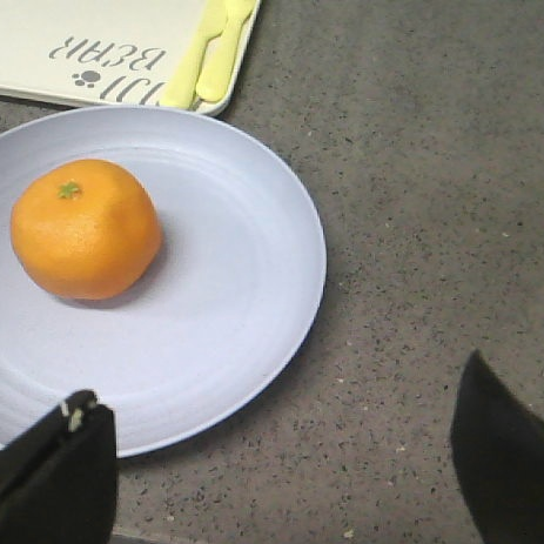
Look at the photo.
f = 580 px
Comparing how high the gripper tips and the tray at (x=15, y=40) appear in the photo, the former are lower.
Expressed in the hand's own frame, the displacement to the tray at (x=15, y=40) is 20.3 centimeters left, 7.8 centimeters up and 38.8 centimeters forward.
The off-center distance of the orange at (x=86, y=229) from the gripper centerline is 9.3 centimeters left.
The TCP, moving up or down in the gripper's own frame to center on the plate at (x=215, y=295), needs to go 5.8 centimeters down.
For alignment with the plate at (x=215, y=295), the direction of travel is left.
